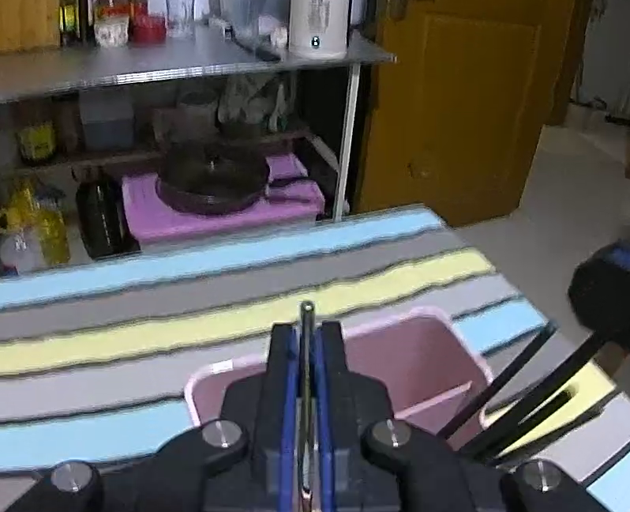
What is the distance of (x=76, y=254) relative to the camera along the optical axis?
1520 mm

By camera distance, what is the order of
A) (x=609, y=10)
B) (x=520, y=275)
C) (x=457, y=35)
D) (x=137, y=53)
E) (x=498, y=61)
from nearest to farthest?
(x=137, y=53)
(x=457, y=35)
(x=498, y=61)
(x=520, y=275)
(x=609, y=10)

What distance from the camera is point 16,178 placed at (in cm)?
123.1

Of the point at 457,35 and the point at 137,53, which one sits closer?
the point at 137,53

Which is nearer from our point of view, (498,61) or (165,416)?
(165,416)

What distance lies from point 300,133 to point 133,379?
3.980ft

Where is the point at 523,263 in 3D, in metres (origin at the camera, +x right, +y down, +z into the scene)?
(0.775, 0.040, 1.697)

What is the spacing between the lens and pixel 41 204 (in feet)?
4.370

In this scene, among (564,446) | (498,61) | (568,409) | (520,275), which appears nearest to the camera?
(564,446)

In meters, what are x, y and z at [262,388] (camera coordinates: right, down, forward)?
(-0.010, 0.027, 0.095)

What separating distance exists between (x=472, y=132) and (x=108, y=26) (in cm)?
120.6

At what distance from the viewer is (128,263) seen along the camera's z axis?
50.2cm

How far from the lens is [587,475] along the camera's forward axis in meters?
0.317

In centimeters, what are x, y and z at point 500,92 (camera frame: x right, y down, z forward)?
(64.2, -54.8, 151.7)

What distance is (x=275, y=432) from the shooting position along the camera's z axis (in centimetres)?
8.3

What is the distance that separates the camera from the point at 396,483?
7.3 centimetres

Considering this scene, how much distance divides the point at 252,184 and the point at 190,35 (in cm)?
45.2

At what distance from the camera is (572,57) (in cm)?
265.6

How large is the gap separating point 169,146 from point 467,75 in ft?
3.105

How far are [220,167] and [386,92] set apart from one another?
0.517 metres

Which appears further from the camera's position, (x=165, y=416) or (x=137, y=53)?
(x=137, y=53)

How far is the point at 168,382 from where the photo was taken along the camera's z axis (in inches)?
14.76

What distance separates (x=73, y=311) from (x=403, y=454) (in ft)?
1.434
